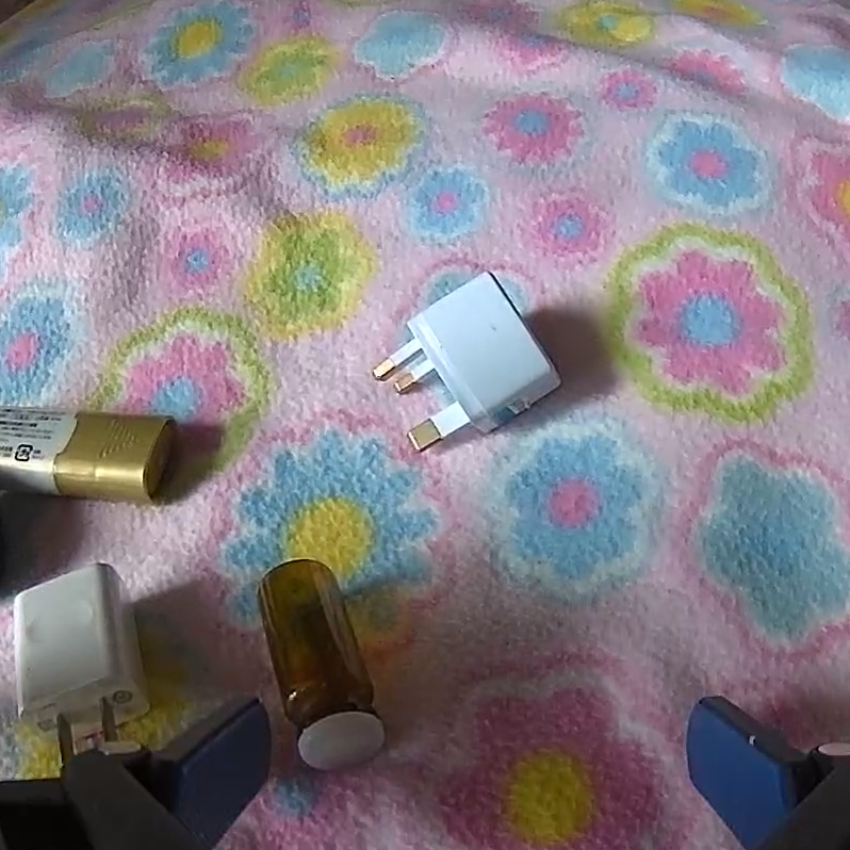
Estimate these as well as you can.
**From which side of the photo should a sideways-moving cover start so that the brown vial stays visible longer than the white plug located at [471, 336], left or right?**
right

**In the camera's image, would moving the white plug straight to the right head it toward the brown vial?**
no

